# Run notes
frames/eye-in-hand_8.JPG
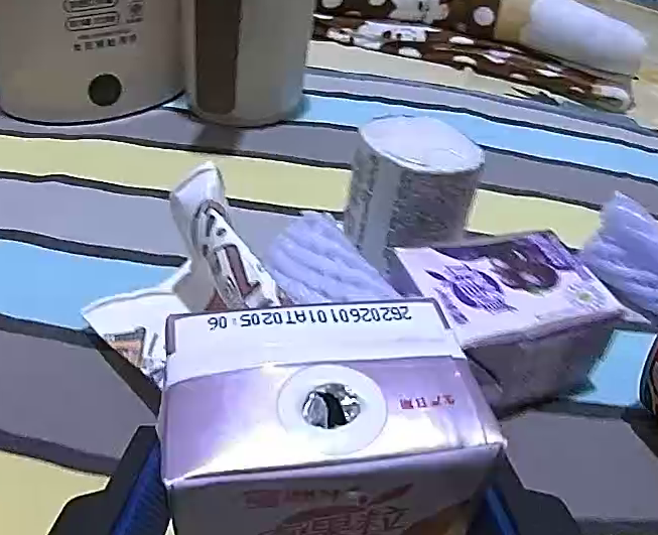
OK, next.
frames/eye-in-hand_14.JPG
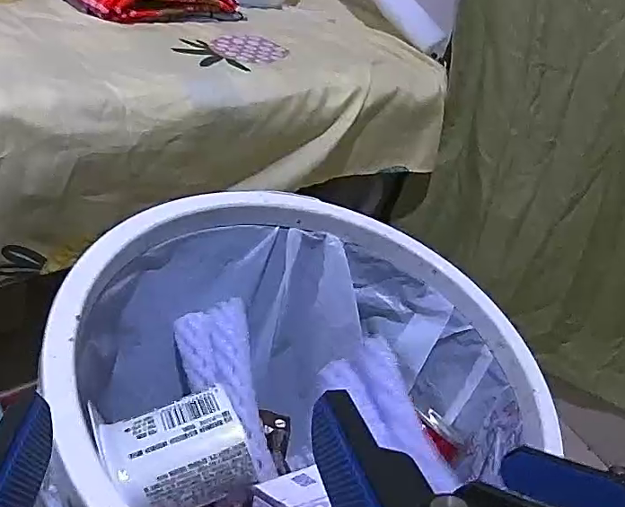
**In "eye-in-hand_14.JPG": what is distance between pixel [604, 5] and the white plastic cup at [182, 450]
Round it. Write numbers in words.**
ninety-four centimetres

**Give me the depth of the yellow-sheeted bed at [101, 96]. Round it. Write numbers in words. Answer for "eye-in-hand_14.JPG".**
fifty-two centimetres

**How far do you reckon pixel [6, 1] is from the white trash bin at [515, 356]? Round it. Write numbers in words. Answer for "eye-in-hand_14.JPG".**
seventy-eight centimetres

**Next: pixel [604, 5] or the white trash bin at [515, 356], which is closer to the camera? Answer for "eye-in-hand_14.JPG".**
the white trash bin at [515, 356]

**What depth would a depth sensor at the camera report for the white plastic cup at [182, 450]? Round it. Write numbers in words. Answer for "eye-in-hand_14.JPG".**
twenty-one centimetres

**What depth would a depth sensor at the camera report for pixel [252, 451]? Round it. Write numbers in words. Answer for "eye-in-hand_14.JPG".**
twenty-two centimetres

